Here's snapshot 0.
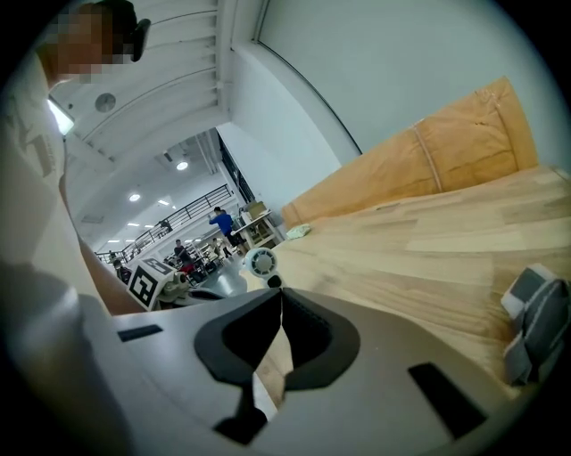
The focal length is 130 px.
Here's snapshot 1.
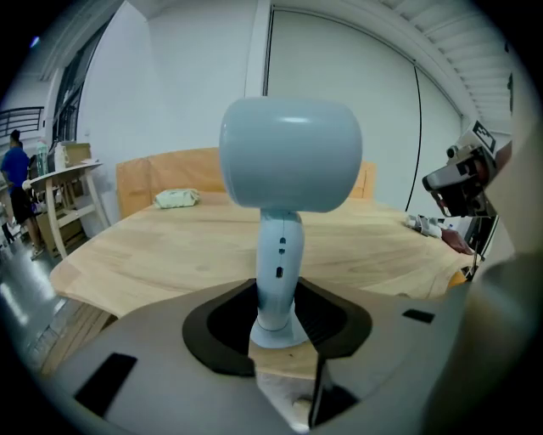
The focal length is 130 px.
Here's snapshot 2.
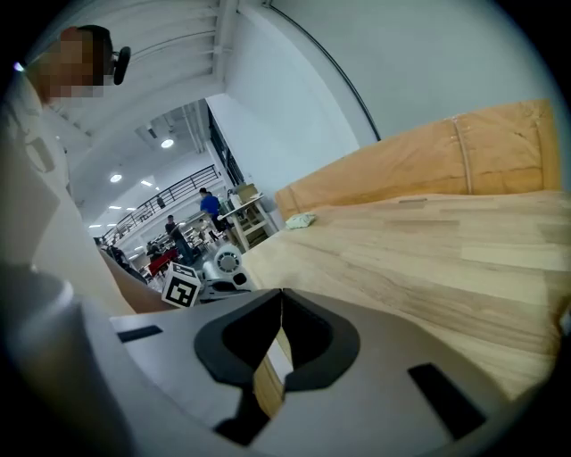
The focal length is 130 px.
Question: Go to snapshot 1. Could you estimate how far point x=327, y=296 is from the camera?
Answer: 0.2 ft

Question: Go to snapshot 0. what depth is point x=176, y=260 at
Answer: 13.2 ft

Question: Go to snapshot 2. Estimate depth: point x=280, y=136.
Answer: 3.5 ft

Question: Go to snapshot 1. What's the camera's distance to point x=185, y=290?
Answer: 0.5 ft

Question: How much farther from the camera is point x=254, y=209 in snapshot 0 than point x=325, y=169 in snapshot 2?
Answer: 3.9 ft

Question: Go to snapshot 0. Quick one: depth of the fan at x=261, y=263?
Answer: 0.8 ft

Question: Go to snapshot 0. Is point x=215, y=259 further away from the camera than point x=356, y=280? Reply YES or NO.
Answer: YES

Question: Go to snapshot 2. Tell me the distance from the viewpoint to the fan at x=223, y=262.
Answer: 0.9 ft

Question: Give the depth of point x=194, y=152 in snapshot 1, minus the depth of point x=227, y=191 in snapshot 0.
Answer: -15.5 ft

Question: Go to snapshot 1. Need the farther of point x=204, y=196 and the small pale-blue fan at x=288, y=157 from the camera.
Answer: point x=204, y=196

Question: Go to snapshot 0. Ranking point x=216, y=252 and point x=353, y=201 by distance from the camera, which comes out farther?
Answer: point x=216, y=252

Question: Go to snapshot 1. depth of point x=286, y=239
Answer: 0.2 ft

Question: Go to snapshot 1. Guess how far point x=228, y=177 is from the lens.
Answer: 0.2 ft

